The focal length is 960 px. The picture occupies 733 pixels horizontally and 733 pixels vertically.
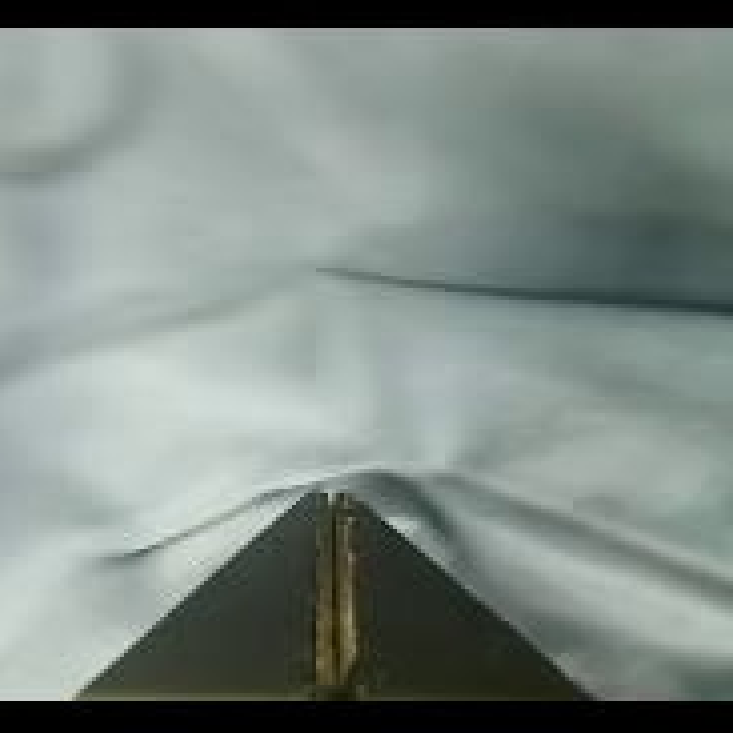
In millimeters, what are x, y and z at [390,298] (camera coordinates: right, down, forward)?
(5, -15, 215)

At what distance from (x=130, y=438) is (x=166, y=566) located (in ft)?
0.108

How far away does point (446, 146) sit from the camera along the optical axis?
0.208 m

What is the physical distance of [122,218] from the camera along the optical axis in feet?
0.590

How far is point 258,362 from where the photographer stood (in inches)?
8.23

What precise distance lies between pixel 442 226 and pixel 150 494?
0.086 metres

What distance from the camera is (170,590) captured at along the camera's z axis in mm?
213

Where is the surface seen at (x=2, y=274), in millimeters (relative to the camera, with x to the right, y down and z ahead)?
(-65, -16, 170)

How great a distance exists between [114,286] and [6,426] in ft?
0.110

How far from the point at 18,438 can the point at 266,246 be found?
62 millimetres

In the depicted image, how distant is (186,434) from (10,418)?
1.47 inches

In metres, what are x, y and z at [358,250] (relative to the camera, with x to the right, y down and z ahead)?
(-0.002, -0.026, 0.212)

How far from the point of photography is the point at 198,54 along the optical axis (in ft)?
0.584

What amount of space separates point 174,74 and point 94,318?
0.158ft

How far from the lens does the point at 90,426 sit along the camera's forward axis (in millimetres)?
191

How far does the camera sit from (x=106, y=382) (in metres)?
0.189

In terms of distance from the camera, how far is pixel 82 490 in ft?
0.632

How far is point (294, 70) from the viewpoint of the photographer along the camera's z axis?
7.49 inches

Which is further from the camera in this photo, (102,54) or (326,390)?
(326,390)
